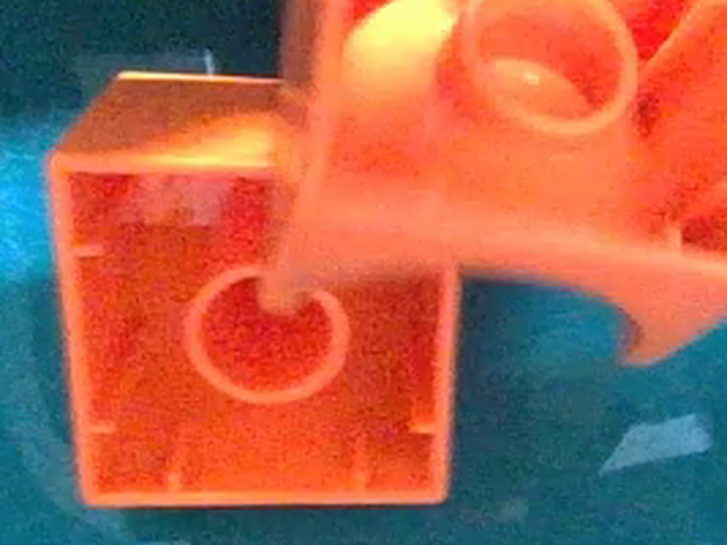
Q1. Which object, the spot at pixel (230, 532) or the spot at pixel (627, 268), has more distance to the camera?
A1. the spot at pixel (230, 532)

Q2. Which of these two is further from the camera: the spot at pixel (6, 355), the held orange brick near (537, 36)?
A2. the spot at pixel (6, 355)

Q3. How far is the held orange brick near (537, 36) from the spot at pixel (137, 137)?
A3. 3 centimetres

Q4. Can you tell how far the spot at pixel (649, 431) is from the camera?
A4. 11 centimetres

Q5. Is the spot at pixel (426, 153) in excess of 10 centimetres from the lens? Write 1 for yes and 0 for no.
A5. 0

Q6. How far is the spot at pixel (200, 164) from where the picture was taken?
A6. 9 centimetres

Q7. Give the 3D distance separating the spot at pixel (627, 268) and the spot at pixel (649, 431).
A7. 4 centimetres

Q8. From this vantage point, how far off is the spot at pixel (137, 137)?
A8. 9 centimetres

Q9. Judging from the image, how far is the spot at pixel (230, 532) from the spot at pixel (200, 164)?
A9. 4 centimetres

